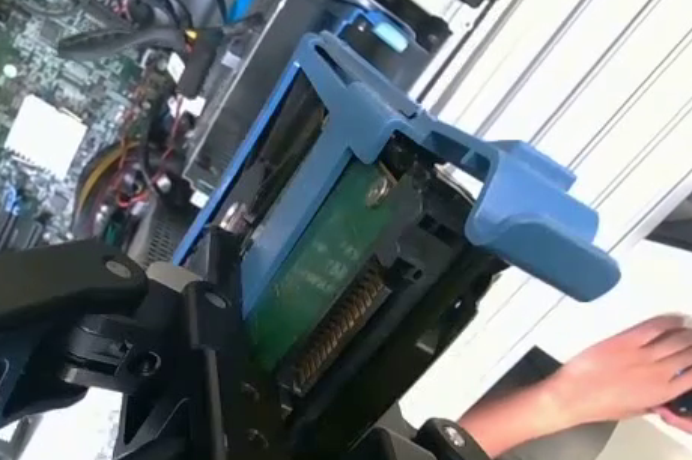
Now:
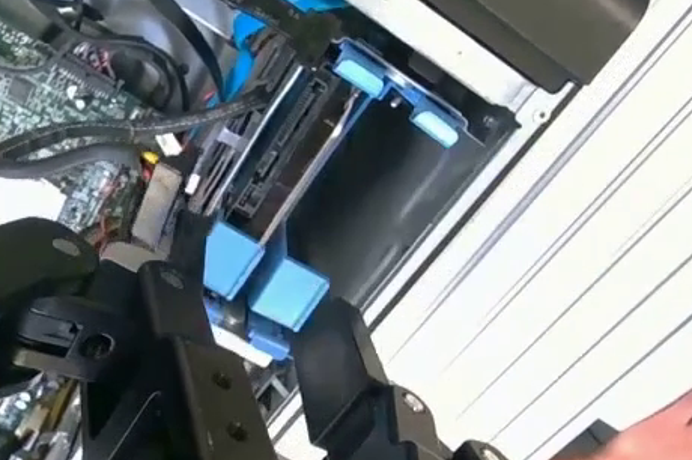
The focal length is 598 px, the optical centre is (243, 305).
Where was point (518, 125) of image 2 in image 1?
[450, 33]
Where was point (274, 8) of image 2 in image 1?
out of view
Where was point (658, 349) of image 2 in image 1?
hidden
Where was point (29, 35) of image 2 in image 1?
out of view
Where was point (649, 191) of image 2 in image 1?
[578, 128]
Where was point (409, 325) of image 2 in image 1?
hidden
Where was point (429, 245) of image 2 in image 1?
hidden
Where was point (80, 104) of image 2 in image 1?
hidden
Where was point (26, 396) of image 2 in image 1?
hidden
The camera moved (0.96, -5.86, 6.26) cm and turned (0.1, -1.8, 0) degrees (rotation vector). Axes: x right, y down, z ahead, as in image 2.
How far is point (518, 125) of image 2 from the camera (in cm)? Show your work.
Same point in image 1: (450, 33)
Lens distortion: small
Without the rotation = (450, 33) rotated by (-0.1, 1.8, 0) degrees = (471, 31)
Parallax in y = 31 - 125 = -94 px
Pixels from centre = 31 - 305 = -274 px
Depth = (focal length * move down - pixels from centre * move ahead) / parallax = (598 * (-5.86) - (-274) * 6.26) / (-94) = (-3504.28 - (-1715.24)) / (-94) = -1789.04 / (-94) = 19.0 cm
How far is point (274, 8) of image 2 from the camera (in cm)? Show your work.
Same point in image 1: out of view, so can't triangulate
Depth ~ 15.2 cm
